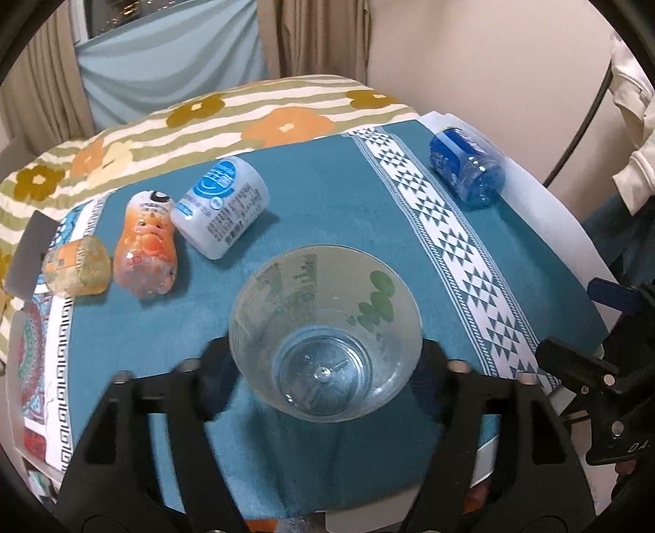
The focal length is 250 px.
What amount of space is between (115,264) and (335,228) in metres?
0.20

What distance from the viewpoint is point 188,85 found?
40.74 inches

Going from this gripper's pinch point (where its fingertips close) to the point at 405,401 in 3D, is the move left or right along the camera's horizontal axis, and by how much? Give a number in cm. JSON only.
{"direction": "right", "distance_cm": 5.5}

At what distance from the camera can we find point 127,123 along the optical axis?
3.283 ft

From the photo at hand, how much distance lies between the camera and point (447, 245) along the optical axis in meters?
0.22

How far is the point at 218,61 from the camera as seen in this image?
1.01 metres

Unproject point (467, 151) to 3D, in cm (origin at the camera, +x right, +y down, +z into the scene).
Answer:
(15.3, -10.8, 22.8)

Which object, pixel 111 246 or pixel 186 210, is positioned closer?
pixel 186 210

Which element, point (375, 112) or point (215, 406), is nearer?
point (215, 406)

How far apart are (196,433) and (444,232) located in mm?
251

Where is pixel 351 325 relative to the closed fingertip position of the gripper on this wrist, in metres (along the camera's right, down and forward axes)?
(0.012, 0.001, -0.013)

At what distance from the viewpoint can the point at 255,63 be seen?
1111 mm

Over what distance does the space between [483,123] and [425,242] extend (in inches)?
29.09

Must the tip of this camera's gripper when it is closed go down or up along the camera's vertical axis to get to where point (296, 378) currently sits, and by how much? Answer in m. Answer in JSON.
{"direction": "down", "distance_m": 0.032}

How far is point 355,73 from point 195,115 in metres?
0.90

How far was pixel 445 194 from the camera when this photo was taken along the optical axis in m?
0.27

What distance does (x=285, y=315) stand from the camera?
111mm

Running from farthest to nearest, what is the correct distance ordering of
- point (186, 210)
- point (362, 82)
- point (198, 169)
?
1. point (362, 82)
2. point (198, 169)
3. point (186, 210)

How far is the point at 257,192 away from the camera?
0.660ft

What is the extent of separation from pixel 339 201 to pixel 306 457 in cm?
22.9

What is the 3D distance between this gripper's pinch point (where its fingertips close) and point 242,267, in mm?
106

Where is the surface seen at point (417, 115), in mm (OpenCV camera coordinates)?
(293, -433, 686)

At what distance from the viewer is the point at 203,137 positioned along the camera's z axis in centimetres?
68.9

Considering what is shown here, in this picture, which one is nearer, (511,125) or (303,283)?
(303,283)

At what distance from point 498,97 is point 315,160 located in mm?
709

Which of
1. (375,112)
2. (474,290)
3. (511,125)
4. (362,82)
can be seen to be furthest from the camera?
(362,82)

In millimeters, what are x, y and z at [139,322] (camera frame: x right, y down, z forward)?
(-166, 63, 173)
